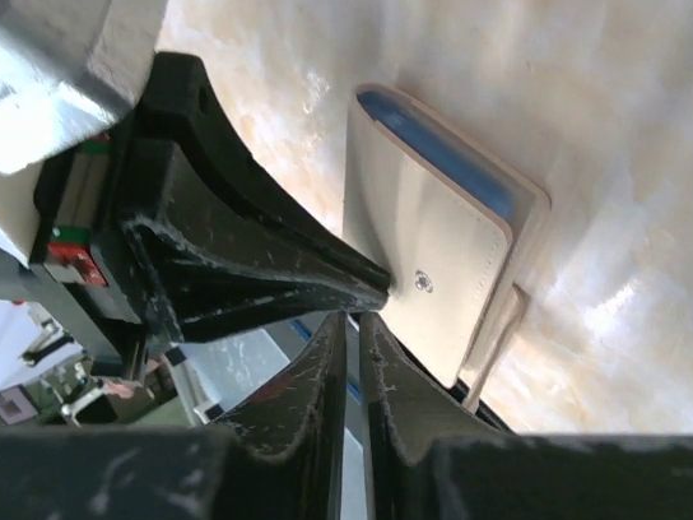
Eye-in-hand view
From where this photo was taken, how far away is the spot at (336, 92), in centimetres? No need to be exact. approximately 22 centimetres
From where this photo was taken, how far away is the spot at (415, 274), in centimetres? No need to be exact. approximately 20 centimetres
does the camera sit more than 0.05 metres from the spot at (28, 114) yes
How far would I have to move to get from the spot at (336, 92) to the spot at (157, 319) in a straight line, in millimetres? approximately 109 millimetres
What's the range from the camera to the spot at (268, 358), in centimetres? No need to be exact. approximately 47 centimetres
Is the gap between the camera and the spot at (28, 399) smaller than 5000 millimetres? yes
